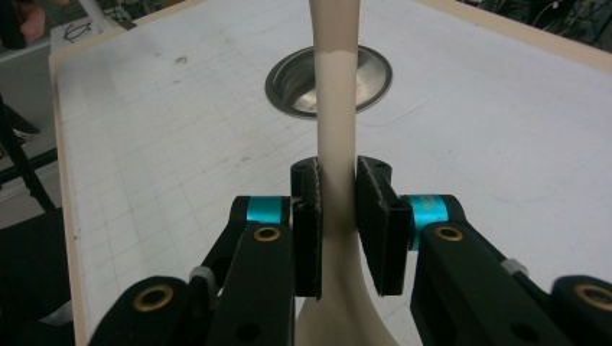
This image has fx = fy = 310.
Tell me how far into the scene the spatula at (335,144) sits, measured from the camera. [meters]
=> 0.098 meters.
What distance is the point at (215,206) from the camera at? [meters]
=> 0.270 meters.
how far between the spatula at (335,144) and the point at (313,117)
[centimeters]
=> 23.0 centimeters.
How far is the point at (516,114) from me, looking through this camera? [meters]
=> 0.289 meters.
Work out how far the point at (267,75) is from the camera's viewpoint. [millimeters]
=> 387 millimeters.
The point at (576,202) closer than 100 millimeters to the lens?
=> No.
